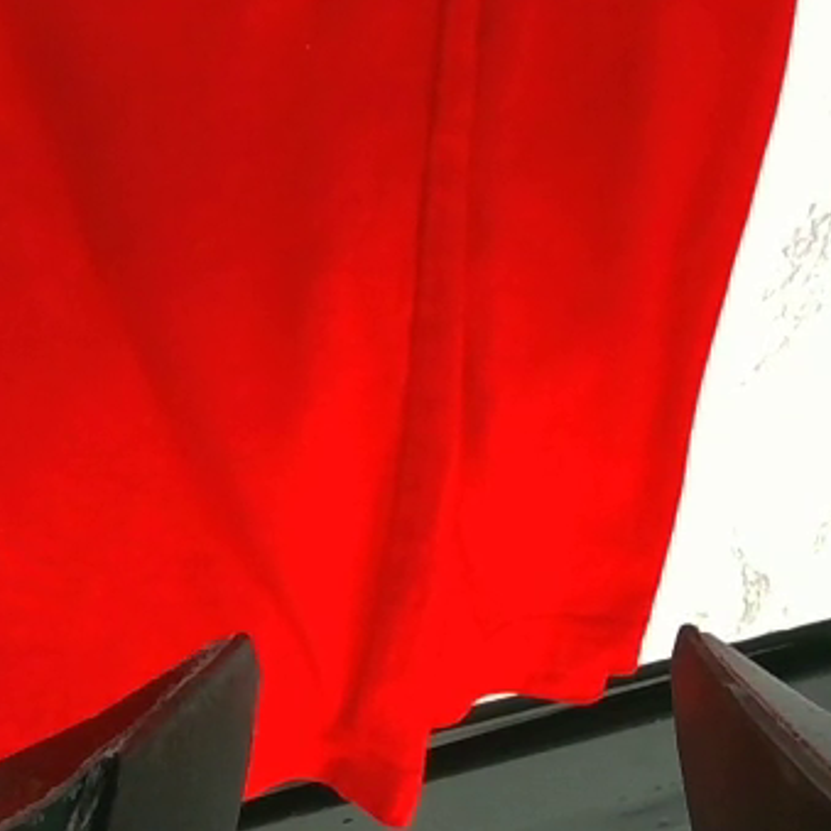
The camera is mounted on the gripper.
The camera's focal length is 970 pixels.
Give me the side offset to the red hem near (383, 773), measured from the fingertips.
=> left: 0.024 m
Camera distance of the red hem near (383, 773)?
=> 0.287 m
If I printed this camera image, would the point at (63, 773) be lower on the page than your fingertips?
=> yes
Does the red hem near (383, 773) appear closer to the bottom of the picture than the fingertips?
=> yes
